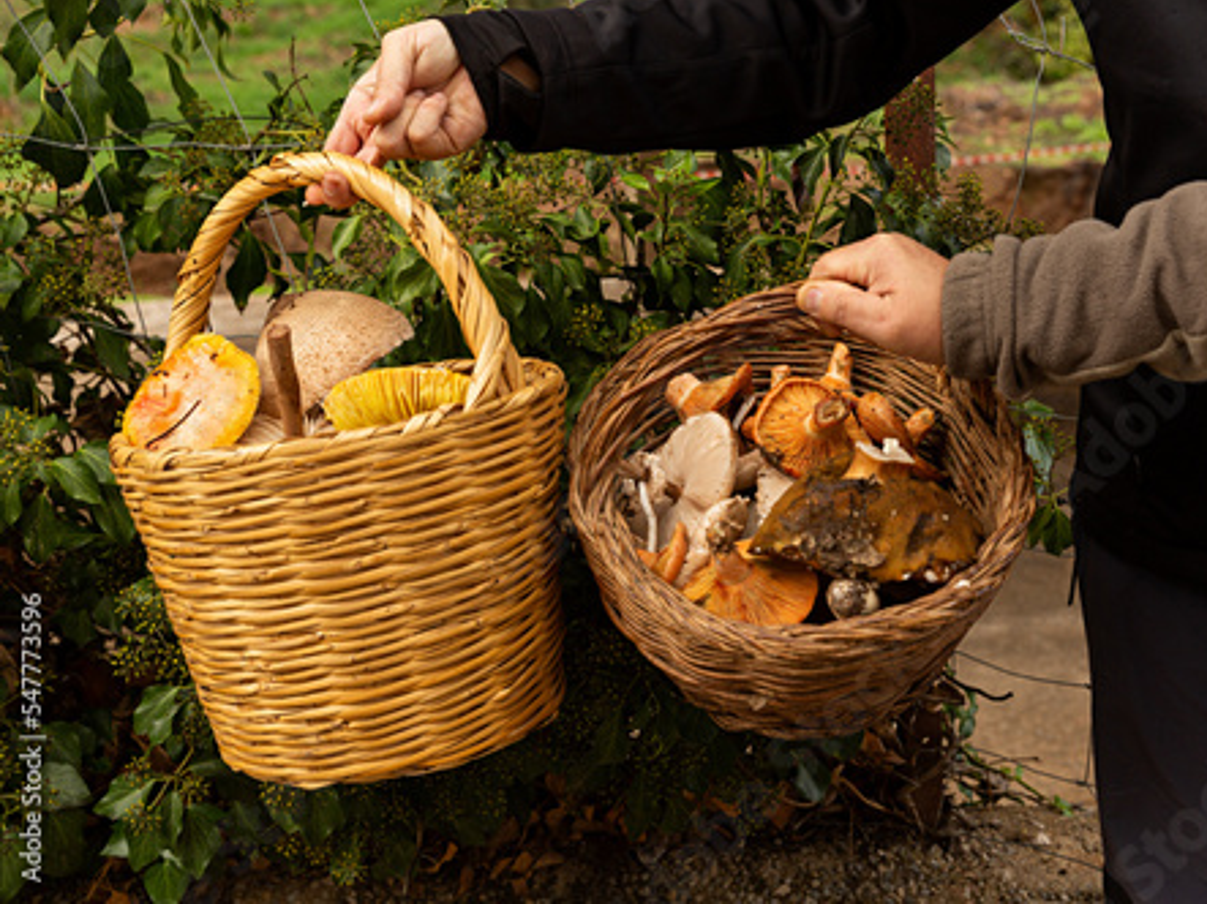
Does the large wicker basket near [366, 545] fall at a range of less than 2000 millimeters from the camera? True or false?
Answer:
true
Work out how far the pile of mushrooms near [794, 496] is from the camera's viewpoint. Measure in millimeters.
Answer:
976
What's the camera depth reading for the mushroom near [870, 524]? Measure in millimeters.
Answer:
952
What's the distance to the woven basket handle near [396, 205] from the camera position? Measure in millimeters.
Answer:
940
What depth would a depth sensor at the camera report for point [415, 83]? Measure in millimeters.
Answer:
967
Any idea how far the basket rim near [756, 633] is from the mushroom near [870, 524]? Measure in millimeters.
Answer:
102
Is the basket rim near [756, 633] more distant from the camera than 550 millimeters? True or false?
Answer:
true
Depth of point [908, 573] from the viewer? Measure in millimeters.
Answer:
947
